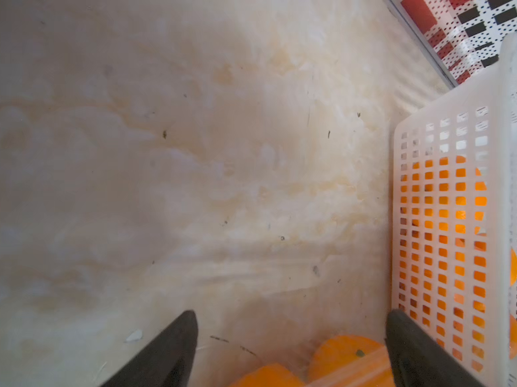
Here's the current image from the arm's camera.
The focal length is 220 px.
In its own frame, the gripper should go toward the white basket near 474,149 by 14.4 cm to the right and 3.9 cm up.
